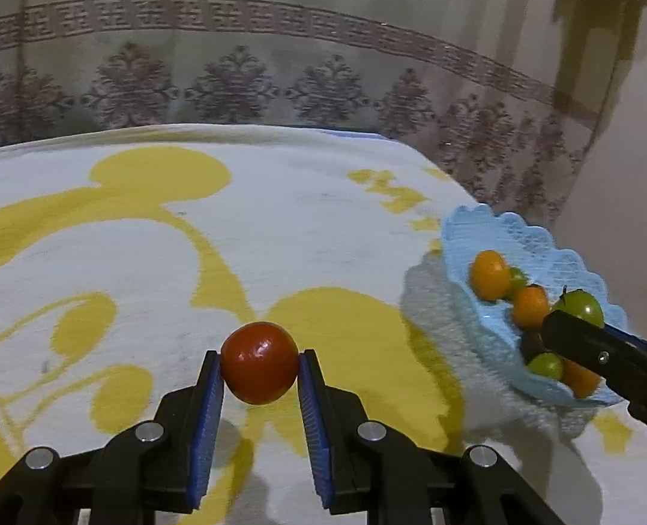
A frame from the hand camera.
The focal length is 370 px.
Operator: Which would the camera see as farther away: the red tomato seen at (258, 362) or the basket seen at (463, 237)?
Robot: The basket.
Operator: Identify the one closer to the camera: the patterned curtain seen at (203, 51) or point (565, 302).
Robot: Point (565, 302).
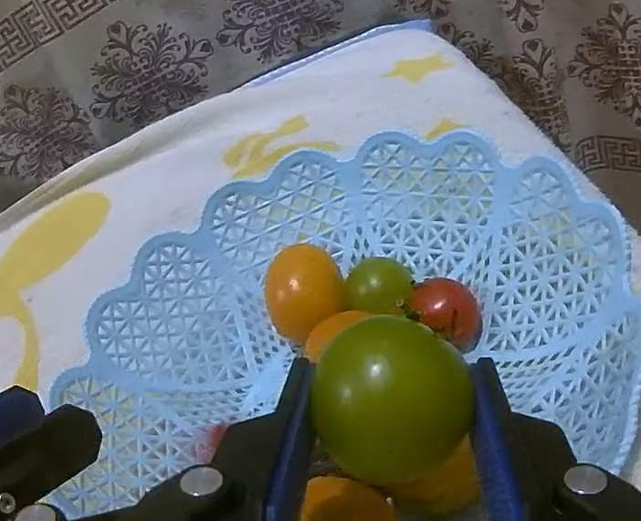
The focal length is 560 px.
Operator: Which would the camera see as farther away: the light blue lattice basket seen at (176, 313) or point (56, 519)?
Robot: The light blue lattice basket seen at (176, 313).
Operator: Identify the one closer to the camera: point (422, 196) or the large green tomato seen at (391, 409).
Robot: The large green tomato seen at (391, 409).
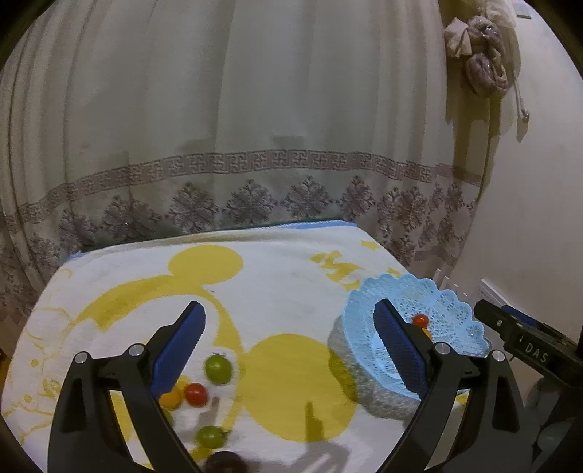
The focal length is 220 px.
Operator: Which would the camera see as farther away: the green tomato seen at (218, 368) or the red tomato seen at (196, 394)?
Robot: The green tomato.
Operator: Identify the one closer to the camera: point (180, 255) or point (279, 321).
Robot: Point (279, 321).
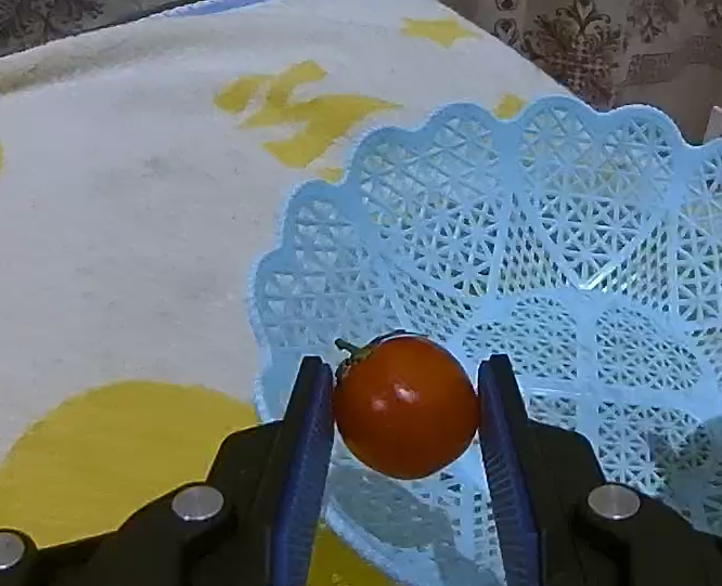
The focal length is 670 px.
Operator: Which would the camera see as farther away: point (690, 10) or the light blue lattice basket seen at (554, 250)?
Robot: Point (690, 10).
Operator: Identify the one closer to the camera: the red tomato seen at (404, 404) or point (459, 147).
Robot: The red tomato seen at (404, 404).
